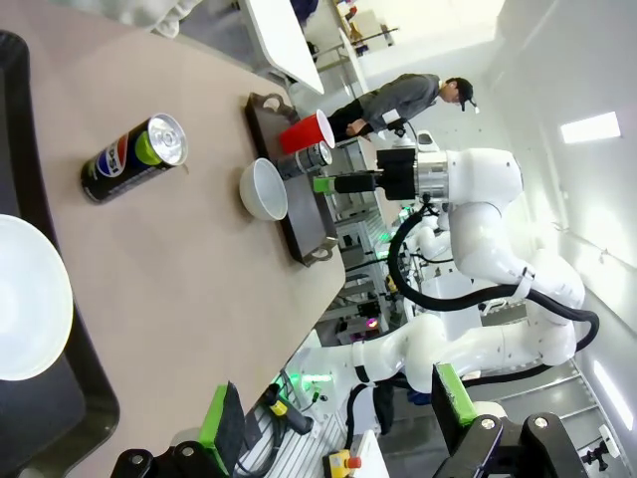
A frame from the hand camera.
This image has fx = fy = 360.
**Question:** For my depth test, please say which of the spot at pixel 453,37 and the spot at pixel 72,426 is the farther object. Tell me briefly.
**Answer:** The spot at pixel 453,37 lies farther out.

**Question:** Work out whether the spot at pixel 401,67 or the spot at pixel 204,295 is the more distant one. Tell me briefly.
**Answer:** The spot at pixel 401,67 is further away.

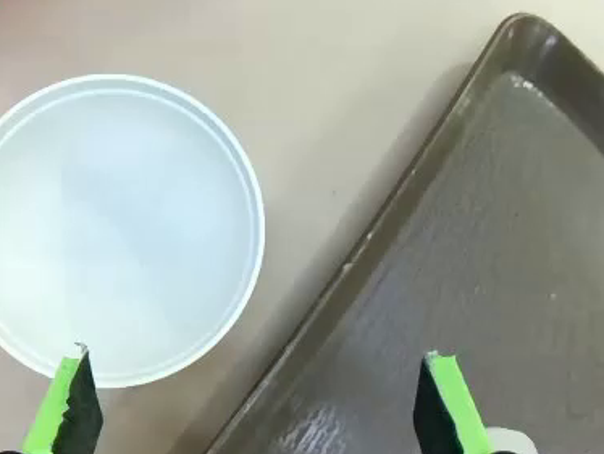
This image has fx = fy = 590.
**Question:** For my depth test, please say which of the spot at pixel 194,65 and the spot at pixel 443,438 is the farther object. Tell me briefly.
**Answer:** The spot at pixel 194,65 lies farther out.

